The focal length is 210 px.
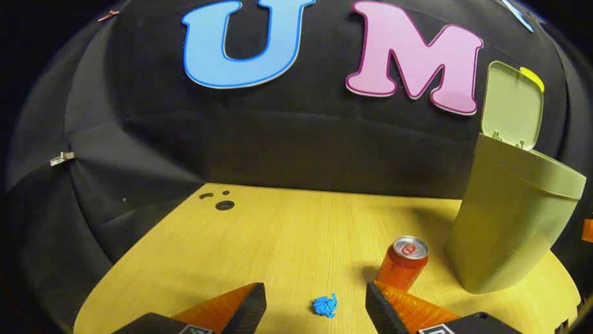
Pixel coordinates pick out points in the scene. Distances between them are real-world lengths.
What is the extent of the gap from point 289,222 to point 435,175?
1.447 feet

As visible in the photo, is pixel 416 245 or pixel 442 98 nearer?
pixel 416 245

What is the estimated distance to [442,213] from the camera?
0.483 m

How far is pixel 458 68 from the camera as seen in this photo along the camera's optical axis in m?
0.337

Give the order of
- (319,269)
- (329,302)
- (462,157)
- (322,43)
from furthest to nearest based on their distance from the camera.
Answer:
1. (462,157)
2. (322,43)
3. (319,269)
4. (329,302)

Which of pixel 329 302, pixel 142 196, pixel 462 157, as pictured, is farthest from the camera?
pixel 142 196

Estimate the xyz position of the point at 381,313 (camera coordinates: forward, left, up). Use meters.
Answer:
(0.088, -0.051, -0.098)

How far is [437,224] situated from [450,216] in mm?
89

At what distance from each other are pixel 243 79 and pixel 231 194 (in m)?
0.373

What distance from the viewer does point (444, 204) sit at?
535 millimetres

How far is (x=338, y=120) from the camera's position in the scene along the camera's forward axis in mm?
468

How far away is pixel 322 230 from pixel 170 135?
508 mm

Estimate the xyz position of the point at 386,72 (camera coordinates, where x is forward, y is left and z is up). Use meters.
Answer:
(0.390, -0.191, 0.246)

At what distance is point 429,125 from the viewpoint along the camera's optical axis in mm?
433

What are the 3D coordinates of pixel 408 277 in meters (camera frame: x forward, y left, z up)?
(0.215, -0.152, -0.166)

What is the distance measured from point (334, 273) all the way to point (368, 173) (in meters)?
0.320

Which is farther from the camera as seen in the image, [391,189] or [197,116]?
[391,189]

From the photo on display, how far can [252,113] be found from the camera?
18.89 inches

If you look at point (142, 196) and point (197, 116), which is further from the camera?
point (142, 196)

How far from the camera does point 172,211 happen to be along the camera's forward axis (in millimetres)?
500

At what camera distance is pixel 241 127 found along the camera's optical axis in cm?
50.1

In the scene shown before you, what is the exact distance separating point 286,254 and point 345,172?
0.292m

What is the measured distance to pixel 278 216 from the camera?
48.7 centimetres
